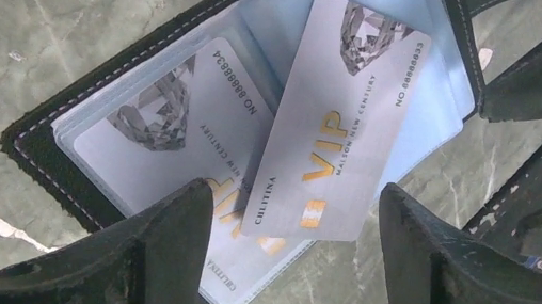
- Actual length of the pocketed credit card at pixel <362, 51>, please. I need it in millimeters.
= 85
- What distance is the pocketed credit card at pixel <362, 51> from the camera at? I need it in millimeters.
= 158
